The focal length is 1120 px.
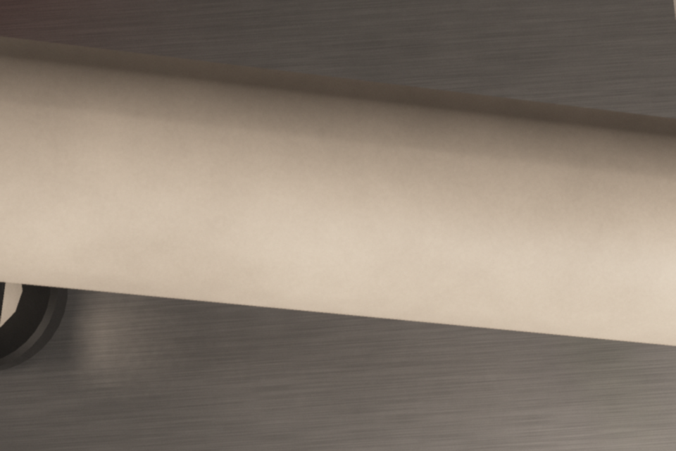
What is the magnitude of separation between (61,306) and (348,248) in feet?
1.774

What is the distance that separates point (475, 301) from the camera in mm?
303

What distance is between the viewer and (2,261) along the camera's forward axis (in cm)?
28.9

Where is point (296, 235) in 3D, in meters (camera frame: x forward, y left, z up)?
(0.288, 0.011, -0.002)

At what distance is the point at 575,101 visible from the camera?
82.4 cm

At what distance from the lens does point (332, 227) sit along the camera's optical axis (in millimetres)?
288

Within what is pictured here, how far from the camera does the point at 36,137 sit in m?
0.278

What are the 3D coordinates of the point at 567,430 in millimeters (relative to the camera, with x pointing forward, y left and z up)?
(786, -161, -143)

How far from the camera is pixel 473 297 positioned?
30.2cm

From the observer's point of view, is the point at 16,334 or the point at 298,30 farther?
the point at 298,30

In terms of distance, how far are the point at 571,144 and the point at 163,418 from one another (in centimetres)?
54.8

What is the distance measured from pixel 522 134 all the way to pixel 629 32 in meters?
0.569

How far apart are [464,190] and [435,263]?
0.80 inches

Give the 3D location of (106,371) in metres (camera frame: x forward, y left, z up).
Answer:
(0.798, 0.164, -0.104)

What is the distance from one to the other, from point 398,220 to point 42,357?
1.860 feet

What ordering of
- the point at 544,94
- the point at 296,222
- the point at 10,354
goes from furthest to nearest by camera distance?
the point at 544,94, the point at 10,354, the point at 296,222

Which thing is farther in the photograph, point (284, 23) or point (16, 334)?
point (284, 23)

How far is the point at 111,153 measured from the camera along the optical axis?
280 mm

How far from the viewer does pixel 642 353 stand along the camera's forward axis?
2.605ft

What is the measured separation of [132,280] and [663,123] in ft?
0.505

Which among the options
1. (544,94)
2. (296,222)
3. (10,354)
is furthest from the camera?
(544,94)

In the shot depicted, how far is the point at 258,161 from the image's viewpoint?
0.934ft

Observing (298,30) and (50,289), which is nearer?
(50,289)
